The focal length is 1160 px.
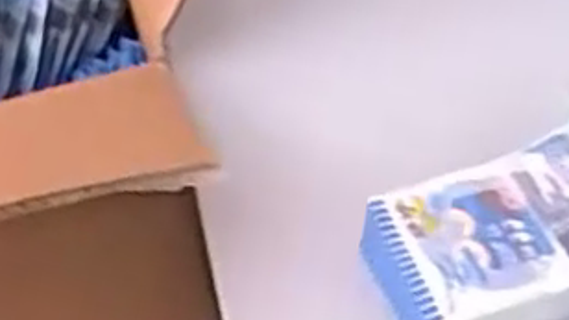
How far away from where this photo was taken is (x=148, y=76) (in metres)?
0.56

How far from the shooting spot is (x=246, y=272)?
1.795 ft

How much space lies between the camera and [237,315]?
21.46 inches

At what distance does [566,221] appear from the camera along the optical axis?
47.2cm

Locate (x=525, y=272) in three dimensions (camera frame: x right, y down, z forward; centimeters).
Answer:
(9.5, 4.4, 45.8)

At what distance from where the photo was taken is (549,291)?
0.45 m

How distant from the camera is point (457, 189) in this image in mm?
491

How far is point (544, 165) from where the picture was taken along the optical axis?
1.605 feet

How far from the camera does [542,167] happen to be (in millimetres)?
489

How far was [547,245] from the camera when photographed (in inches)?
18.35

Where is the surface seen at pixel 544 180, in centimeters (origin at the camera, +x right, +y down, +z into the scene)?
(10.9, 0.9, 48.5)

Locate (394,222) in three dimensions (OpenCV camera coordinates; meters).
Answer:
(0.046, 0.026, 0.483)
